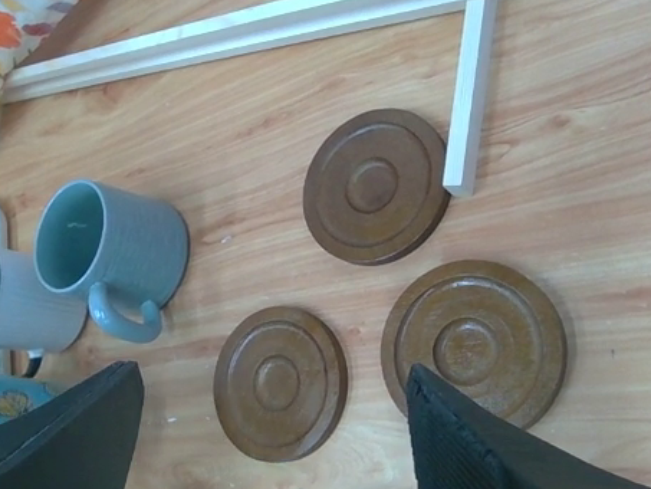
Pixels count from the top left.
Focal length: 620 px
Q1. Does the coaster at 375,197 lie left or right of the jaws?
A1. Right

Q2. The grey-blue cup at 112,233 is to the right of the end effector, true?
A2. No

Q3. Please report the left/right offset of the white mug at 3,312 from the gripper. Give it in cm.
A3. 23.4 cm left

Q4. What forward distance along the approach axis separates the fingertips from the coaster at 375,197 in cm?
A4. 24.3 cm

Q5. How far ahead, along the approach direction, is the grey-blue cup at 112,233 from the gripper fingers in cm?
A5. 25.2 cm

Q6. Along the approach direction, how far must the gripper still advance to reach the white mug at 3,312 in cm?
A6. 23.5 cm

